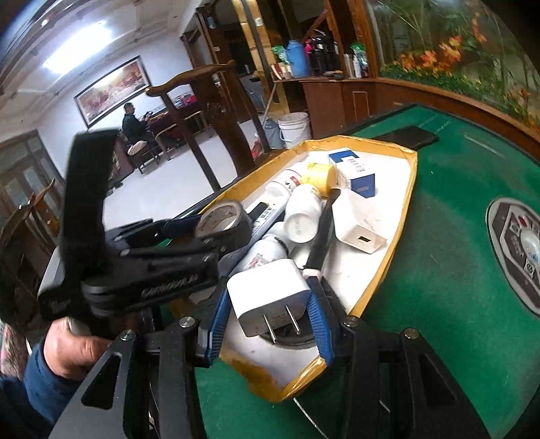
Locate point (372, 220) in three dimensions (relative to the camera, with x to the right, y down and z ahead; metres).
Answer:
(0.090, -0.006, 0.167)

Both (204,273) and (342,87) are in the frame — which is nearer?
(204,273)

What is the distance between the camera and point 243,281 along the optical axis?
10.9cm

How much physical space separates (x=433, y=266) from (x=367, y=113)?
1.459 m

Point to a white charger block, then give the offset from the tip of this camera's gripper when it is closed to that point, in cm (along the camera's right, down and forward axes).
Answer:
[354,223], offset (6.8, -4.0, 2.9)

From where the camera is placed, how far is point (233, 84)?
2.843 m

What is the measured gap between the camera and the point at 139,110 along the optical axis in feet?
10.820

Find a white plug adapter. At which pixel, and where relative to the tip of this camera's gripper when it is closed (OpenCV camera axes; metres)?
(267, 294), offset (-0.002, -0.003, -0.028)

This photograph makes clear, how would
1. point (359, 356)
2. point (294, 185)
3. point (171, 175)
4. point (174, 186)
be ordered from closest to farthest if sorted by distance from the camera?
point (359, 356) < point (294, 185) < point (174, 186) < point (171, 175)

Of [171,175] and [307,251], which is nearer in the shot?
[307,251]

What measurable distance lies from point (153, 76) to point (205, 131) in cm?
201.1

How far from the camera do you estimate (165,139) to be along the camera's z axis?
10.196ft

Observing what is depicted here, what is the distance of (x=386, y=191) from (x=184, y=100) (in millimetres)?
4106

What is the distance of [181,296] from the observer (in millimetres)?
109

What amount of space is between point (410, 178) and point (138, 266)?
25.1 centimetres

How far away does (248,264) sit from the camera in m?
0.166

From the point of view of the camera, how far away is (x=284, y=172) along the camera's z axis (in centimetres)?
24.9

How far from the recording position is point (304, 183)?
0.228 metres

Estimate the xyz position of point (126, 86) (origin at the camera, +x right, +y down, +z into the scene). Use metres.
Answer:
(-3.211, -3.166, 3.019)
